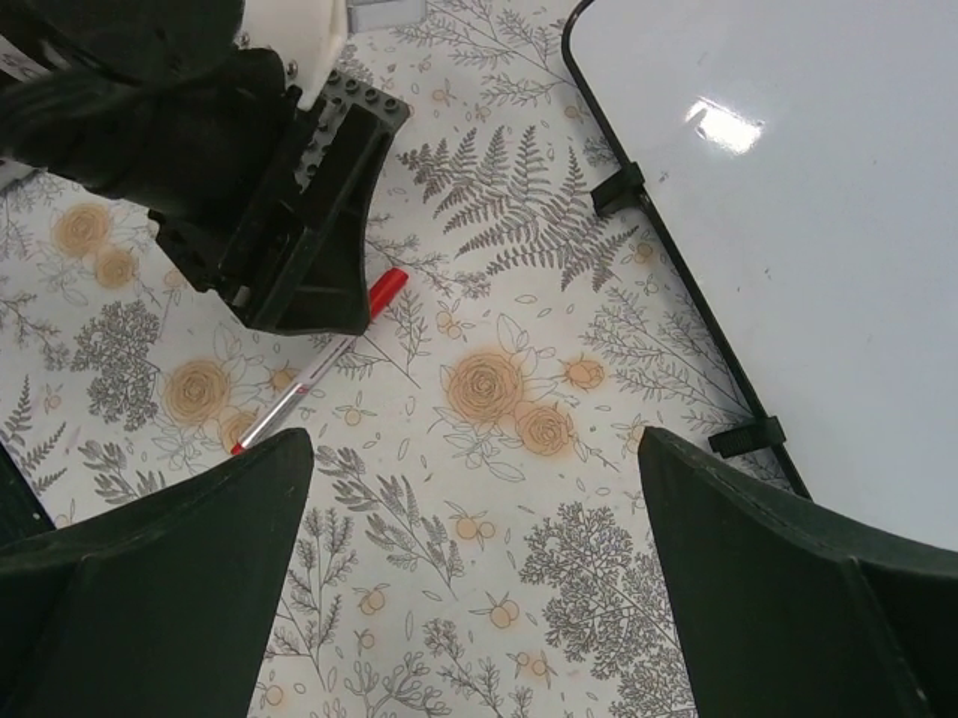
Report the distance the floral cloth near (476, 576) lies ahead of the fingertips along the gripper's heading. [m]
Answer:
It's 0.031 m.
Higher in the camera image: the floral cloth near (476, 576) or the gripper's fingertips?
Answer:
The gripper's fingertips are higher in the camera image.
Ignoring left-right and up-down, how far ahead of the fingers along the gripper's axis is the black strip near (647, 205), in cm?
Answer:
About 19.2 cm along the axis.
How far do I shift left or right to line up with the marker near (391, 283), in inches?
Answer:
Looks like 2.0 in to the left.
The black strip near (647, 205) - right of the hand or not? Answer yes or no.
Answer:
Yes
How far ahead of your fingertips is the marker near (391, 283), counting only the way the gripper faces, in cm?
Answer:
17.8 cm.
